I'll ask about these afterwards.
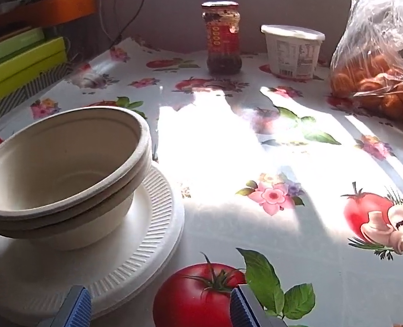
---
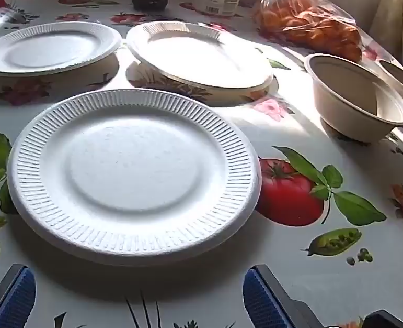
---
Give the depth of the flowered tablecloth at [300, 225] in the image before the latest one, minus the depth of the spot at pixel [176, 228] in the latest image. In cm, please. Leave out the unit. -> 3.4
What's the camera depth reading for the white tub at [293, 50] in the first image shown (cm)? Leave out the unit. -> 46.7
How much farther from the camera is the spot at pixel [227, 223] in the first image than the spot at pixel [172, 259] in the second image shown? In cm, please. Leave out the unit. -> 5.9
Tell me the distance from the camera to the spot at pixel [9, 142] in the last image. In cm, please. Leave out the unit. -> 22.1
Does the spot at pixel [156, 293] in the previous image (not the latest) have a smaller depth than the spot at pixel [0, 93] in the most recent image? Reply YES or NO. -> YES
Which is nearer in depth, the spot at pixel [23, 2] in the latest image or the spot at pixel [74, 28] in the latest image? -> spot at pixel [74, 28] in the latest image
